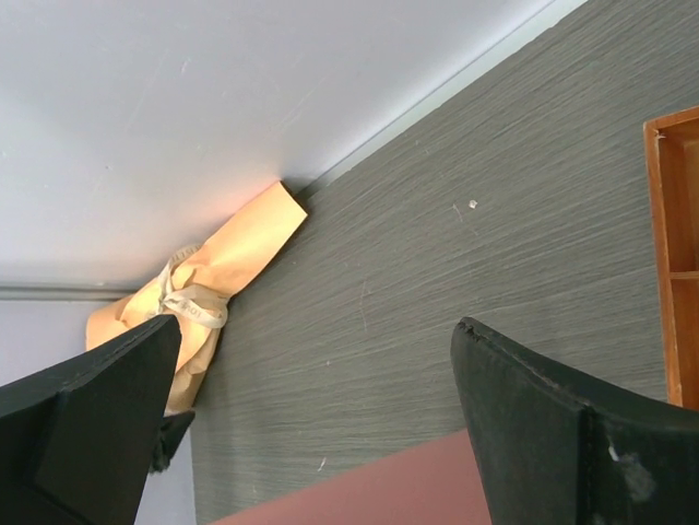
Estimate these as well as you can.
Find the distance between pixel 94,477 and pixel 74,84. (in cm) About 40.1 centimetres, straight-line.
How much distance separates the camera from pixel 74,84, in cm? Around 38.9 centimetres.
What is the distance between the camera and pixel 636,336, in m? Pixel 636,336 sits about 0.319 metres away.
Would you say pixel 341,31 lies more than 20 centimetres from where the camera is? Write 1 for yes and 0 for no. 1
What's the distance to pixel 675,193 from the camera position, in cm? It's 28.4 centimetres away.
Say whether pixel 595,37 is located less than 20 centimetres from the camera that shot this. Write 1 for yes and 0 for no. 0
